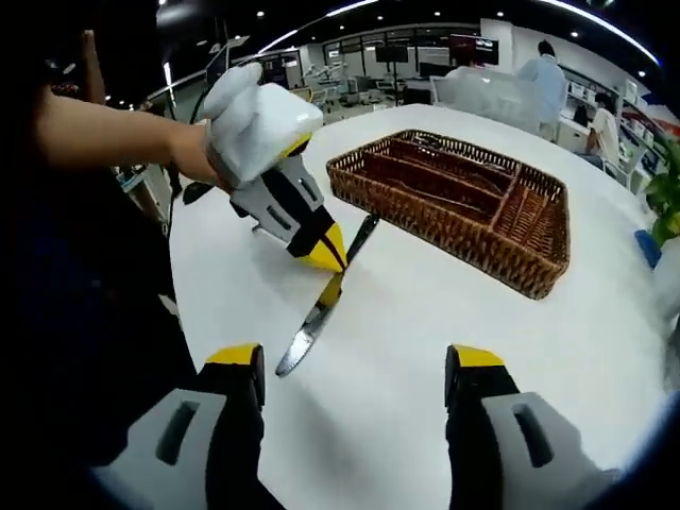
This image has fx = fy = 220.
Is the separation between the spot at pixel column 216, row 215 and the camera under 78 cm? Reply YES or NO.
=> YES
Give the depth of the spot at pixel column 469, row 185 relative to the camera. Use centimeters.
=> 25.6 cm
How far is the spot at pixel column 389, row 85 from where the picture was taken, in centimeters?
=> 407.4 cm
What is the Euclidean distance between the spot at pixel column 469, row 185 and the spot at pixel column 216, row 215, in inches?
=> 16.7 in
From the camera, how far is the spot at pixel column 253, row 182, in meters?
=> 0.158 m
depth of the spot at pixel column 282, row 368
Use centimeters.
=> 16.7 cm
